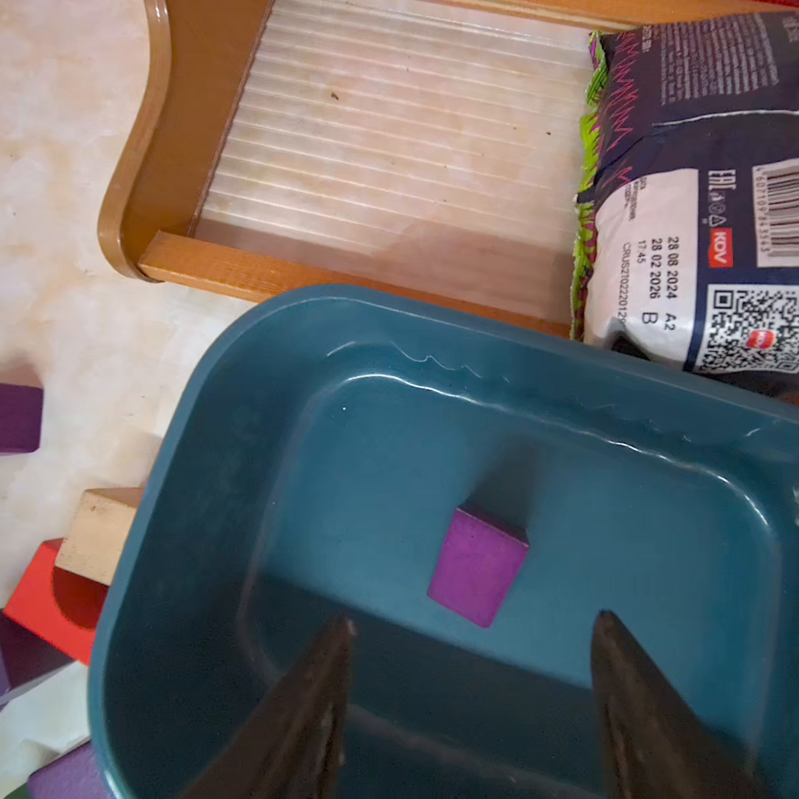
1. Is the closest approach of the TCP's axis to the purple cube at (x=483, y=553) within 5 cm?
yes
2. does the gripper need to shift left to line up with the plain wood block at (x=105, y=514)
yes
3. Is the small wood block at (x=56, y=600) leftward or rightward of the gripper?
I'm going with left.
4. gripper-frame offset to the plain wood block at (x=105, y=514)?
The hand-frame displacement from the fingertips to the plain wood block at (x=105, y=514) is 14.5 cm left, 3.5 cm down and 7.4 cm forward.
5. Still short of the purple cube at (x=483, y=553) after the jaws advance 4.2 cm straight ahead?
yes
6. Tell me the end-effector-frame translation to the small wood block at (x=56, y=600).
Go 16.2 cm left, 6.2 cm down and 5.8 cm forward.
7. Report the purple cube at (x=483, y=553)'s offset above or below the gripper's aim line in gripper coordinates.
The gripper's vertical error to the purple cube at (x=483, y=553), expressed in its own frame, is 3.7 cm down.
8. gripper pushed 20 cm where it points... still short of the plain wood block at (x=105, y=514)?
no
